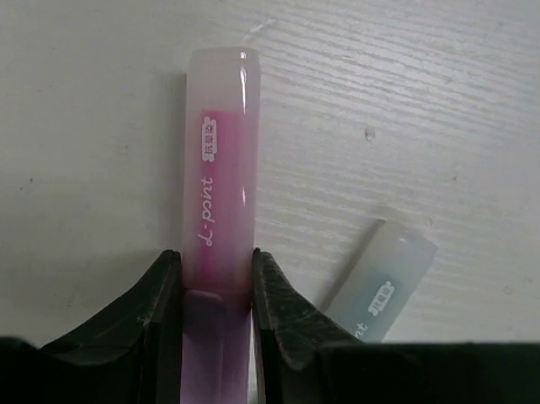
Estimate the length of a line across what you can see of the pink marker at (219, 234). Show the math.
True span ≈ 2.2 cm
Edges: (182, 233), (253, 235)
Span in the image = √((253 − 182)² + (235 − 233)²) = 71 px
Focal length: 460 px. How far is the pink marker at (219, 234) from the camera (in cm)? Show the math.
Depth = focal length × true span ÷ span in the image = 460 × 2.2 ÷ 71 = 14.3 cm
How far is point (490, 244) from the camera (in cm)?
18.0
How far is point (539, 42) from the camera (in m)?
0.173
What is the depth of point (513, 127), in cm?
17.5
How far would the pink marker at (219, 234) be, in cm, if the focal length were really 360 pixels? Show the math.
Depth = focal length × true span ÷ span in the image = 360 × 2.2 ÷ 71 = 11.2 cm
